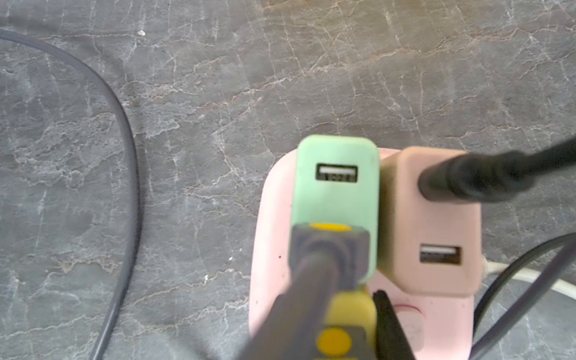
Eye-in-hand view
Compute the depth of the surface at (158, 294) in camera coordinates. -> Roughly 147 millimetres from the viewpoint.
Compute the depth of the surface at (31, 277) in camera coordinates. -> Roughly 157 millimetres from the viewpoint.
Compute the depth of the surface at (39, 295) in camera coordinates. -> Roughly 156 millimetres from the viewpoint.
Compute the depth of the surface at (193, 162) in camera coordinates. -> Roughly 149 millimetres from the viewpoint.
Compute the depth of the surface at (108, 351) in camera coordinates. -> Roughly 149 millimetres from the viewpoint.
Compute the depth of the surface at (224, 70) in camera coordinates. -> Roughly 150 millimetres from the viewpoint.
